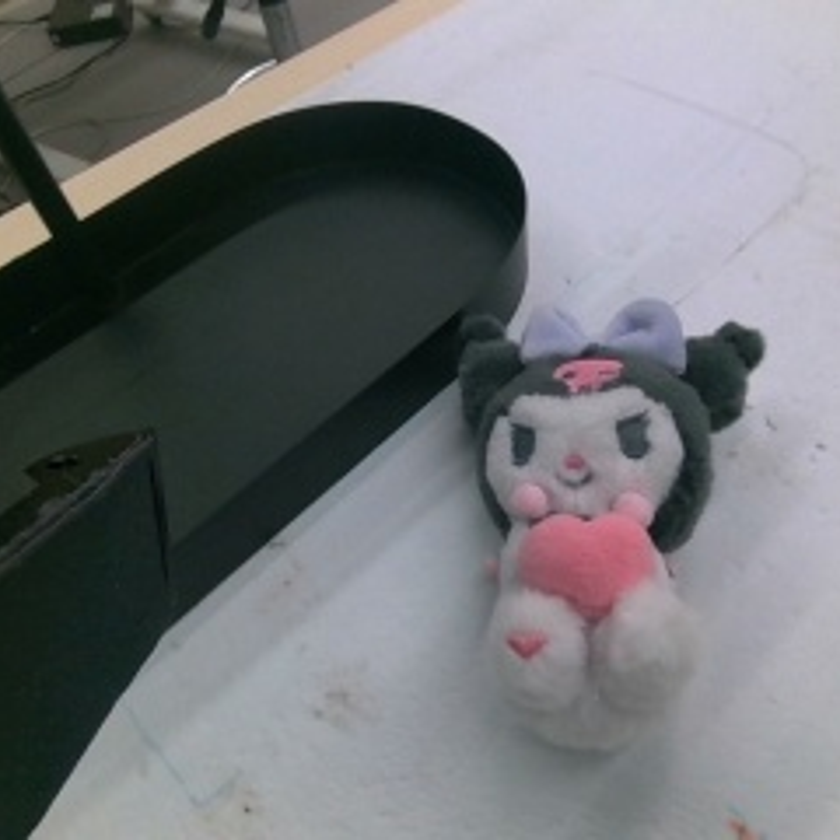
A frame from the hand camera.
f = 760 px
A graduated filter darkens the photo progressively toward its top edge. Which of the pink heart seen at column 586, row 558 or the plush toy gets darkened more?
the plush toy

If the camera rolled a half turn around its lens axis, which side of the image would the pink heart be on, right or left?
left

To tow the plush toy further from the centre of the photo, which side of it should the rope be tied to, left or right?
right

